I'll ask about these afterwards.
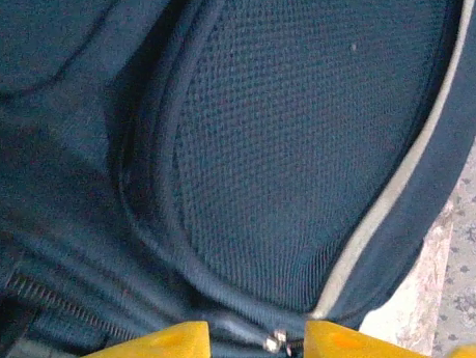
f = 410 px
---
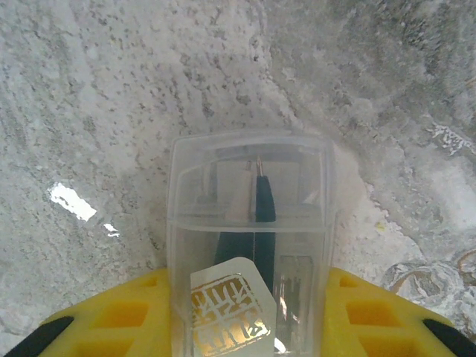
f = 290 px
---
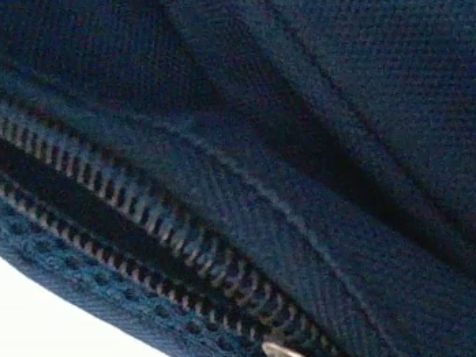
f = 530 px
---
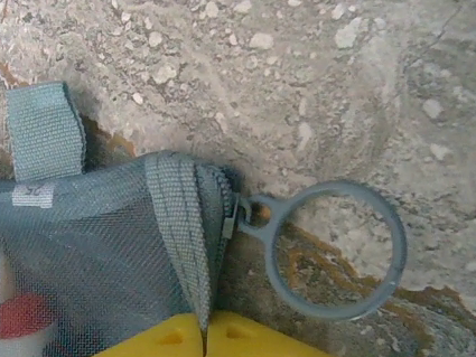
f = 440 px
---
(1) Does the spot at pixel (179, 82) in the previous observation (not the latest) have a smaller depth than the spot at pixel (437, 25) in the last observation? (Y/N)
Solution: N.
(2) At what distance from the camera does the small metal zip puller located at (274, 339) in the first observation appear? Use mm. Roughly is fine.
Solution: 151
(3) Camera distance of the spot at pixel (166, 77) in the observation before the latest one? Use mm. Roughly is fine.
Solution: 103
